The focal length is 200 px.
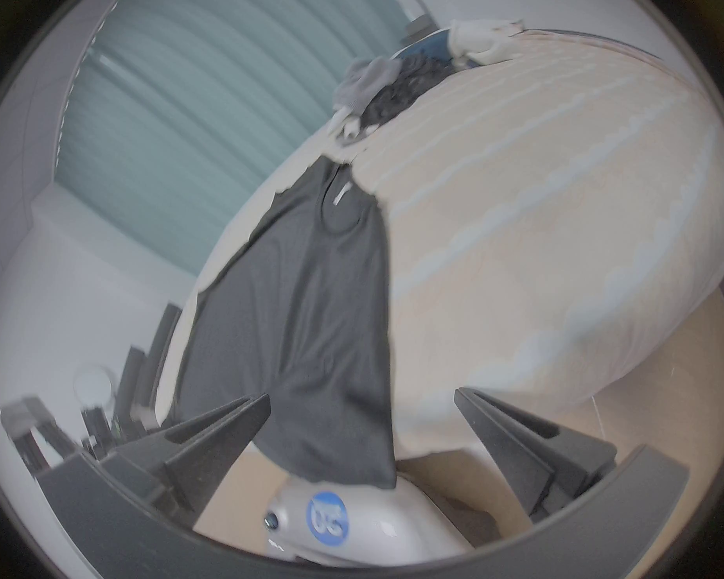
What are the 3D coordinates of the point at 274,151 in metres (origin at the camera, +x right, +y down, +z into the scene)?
(-0.684, -1.095, 1.344)

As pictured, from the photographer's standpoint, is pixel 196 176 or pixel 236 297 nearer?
pixel 236 297

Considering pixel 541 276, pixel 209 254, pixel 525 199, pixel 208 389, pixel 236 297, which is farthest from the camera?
pixel 209 254

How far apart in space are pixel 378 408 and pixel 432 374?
0.125 feet

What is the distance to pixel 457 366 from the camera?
96 mm

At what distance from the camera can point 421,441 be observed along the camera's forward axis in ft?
0.326

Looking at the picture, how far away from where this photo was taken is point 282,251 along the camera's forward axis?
0.295 meters

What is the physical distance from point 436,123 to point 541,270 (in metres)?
0.260

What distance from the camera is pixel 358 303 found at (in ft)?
0.479

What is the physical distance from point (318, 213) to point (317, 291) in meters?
0.143

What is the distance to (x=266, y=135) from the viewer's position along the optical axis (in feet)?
4.012

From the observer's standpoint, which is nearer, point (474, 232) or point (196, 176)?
point (474, 232)

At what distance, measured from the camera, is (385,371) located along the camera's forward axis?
115mm

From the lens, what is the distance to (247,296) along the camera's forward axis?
12.05 inches

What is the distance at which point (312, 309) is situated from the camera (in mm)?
177

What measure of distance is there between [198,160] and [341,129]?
1701mm

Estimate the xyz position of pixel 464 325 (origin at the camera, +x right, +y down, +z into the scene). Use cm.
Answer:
(5.5, 1.9, 10.1)

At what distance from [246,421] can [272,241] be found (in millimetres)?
336

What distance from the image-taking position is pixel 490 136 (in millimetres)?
152

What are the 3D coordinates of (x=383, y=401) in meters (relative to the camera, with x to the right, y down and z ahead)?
(0.013, 0.066, 0.109)

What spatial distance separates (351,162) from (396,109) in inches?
6.58

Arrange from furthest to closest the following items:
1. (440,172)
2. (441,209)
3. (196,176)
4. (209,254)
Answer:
(209,254) > (196,176) > (440,172) > (441,209)

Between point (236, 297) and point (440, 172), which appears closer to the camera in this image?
point (440, 172)
